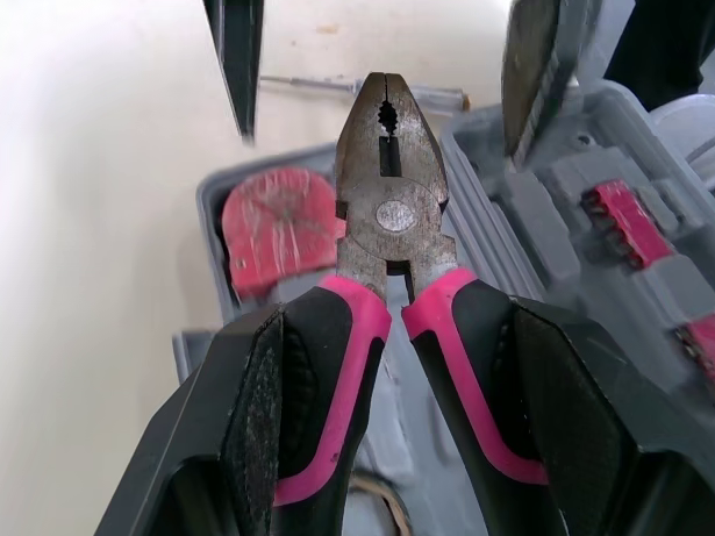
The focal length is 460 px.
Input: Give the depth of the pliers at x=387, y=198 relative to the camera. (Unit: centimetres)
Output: 10.0
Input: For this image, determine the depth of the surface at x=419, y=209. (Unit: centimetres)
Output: 9.9
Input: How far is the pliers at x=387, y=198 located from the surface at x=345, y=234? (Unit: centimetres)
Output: 1.3
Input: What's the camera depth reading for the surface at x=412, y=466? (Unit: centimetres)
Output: 19.4
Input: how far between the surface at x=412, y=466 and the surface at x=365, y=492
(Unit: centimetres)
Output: 2.2
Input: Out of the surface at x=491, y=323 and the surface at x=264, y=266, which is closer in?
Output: surface at x=491, y=323
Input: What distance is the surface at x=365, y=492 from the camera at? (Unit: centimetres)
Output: 18.5
